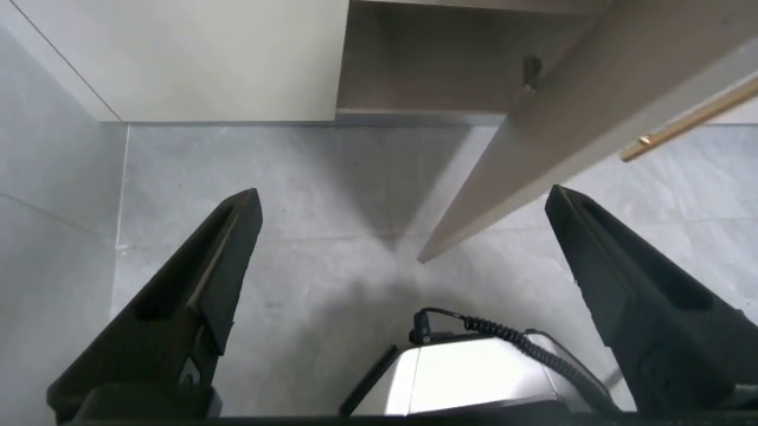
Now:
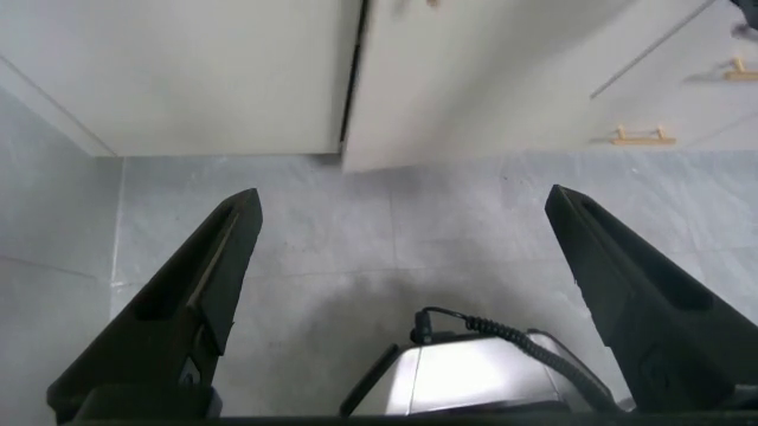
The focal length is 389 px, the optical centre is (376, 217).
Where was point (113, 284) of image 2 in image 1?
[117, 247]
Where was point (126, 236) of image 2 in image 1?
[130, 201]
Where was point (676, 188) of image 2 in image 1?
[664, 161]
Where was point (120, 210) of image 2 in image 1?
[124, 177]
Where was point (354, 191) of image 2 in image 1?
[351, 161]
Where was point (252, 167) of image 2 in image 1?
[252, 138]
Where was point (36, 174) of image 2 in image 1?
[46, 130]
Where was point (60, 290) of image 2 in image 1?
[69, 244]
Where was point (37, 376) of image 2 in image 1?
[48, 321]
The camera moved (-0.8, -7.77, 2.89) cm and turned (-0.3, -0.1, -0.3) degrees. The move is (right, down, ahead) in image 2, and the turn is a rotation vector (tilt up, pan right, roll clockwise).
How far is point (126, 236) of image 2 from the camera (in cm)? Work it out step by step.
In image 1: (130, 201)
Lens distortion: small
Corrected for the turn = (130, 201) rotated by (0.3, 0.1, 0.3) degrees = (131, 198)
Disparity in y = 198 - 236 = -38 px
Pixels from centre = 198 - 217 = -19 px
Depth = (focal length * move down - pixels from centre * move ahead) / disparity = (389 * (-7.77) - (-19) * 2.89) / (-38) = (-3022.53 - (-54.91)) / (-38) = -2967.62 / (-38) = 78.1 cm
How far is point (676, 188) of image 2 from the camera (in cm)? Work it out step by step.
In image 1: (664, 161)
Lens distortion: small
Corrected for the turn = (664, 161) rotated by (0.3, 0.1, 0.3) degrees = (666, 160)
Disparity in y = 160 - 188 = -28 px
Pixels from centre = 160 - 217 = -57 px
Depth = (focal length * move down - pixels from centre * move ahead) / disparity = (389 * (-7.77) - (-57) * 2.89) / (-28) = (-3022.53 - (-164.73)) / (-28) = -2857.8 / (-28) = 102.1 cm
